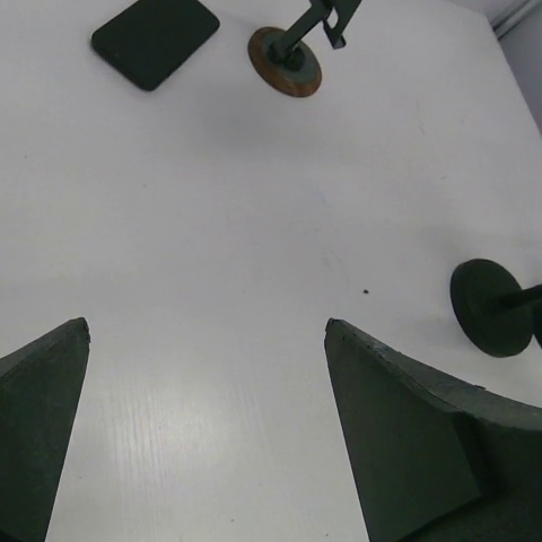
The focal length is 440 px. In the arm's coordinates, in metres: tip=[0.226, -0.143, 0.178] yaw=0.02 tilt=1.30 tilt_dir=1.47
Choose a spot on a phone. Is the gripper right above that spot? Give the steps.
Phone: at (149, 38)
Where the gripper would land: (109, 393)
Error right in the image ≈ 0.007 m
Error up in the image ≈ 0.325 m
Image right, in the arm's axes = (cos(yaw), sin(yaw)) = (cos(0.02), sin(0.02)) = (1.000, 0.020)
Image up, in the arm's axes = (-sin(yaw), cos(yaw)) = (-0.020, 1.000)
Move = error right × image right + error up × image up = 0.007 × (1.000, 0.020) + 0.325 × (-0.020, 1.000) = (0.000, 0.325) m
Target = tip + move = (0.226, -0.143) + (0.000, 0.325) = (0.226, 0.182) m
Distance to move = √(0.000² + 0.325²) = 0.325 m
Lined up (within 0.02 m)? 0.325 ≥ 0.02, so no
